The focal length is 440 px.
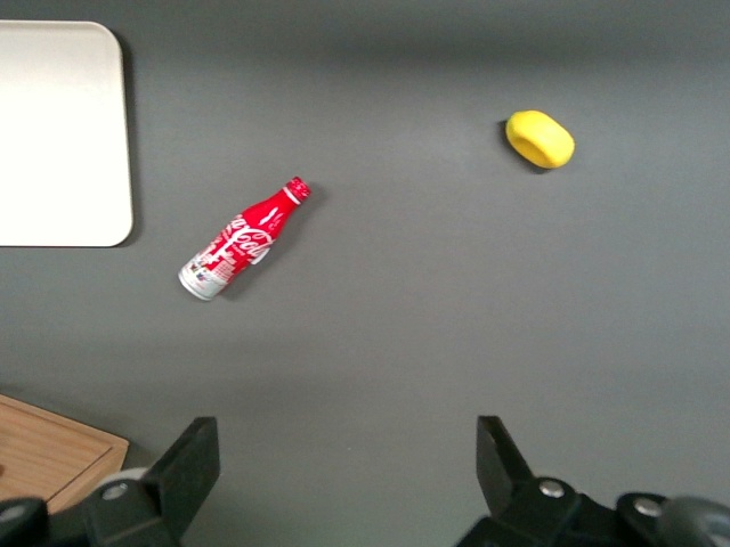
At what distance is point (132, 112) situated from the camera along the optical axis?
54.3 cm

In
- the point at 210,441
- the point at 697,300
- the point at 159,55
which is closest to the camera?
the point at 210,441

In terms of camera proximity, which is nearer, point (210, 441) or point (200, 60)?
point (210, 441)

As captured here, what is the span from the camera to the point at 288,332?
579 mm

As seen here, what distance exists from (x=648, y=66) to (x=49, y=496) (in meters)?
0.887

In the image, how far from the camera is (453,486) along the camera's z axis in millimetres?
606

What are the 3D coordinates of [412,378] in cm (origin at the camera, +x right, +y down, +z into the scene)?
(5.6, 14.0, 58.6)

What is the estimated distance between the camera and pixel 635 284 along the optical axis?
1.878 feet

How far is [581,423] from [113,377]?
0.634 meters

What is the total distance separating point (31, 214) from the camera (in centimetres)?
55.5

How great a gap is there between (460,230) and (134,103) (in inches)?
17.26

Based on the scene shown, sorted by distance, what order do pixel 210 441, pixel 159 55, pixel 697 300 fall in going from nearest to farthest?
pixel 210 441 → pixel 159 55 → pixel 697 300

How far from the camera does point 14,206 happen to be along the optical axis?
0.553 m

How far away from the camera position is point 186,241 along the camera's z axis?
1.846ft

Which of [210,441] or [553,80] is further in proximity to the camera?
[553,80]

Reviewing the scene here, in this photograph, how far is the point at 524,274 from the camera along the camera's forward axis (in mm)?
570

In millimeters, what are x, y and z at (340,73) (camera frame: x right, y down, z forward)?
(-36, -247, 538)

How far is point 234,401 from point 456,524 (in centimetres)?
35.5

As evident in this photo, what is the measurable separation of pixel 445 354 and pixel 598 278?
223mm

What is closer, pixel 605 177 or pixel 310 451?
pixel 605 177

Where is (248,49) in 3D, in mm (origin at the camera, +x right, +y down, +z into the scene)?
(-149, -275, 533)

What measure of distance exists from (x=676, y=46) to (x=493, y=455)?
63.4 cm

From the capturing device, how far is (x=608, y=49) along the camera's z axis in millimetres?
536
